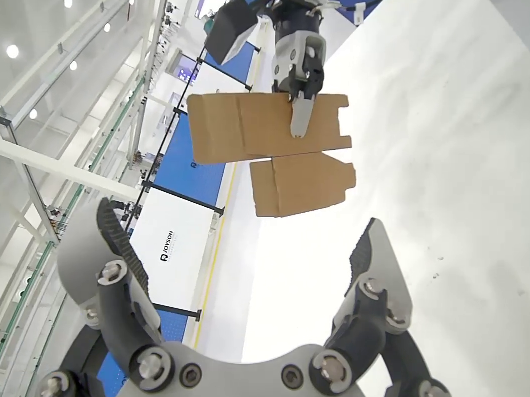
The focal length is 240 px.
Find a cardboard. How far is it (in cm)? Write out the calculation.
Pixel: (289, 186)
Edges: (300, 154), (308, 210)
Size in pixels = sqrt((308 - 300)^2 + (210 - 154)^2) = 57 px
Real size: about 7.4 cm
Distance from the camera = focal length * real size / size in pixels = 240 * 7.4 / 57 = 31.2 cm
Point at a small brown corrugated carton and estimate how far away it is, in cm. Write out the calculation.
Pixel: (232, 127)
Edges: (271, 94), (271, 215)
Size in pixels = 215 - 94 = 121 px
Real size: about 15.2 cm
Distance from the camera = focal length * real size / size in pixels = 240 * 15.2 / 121 = 30.1 cm
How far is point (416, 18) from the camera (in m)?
0.413
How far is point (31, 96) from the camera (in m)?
3.752
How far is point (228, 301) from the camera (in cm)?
237.0
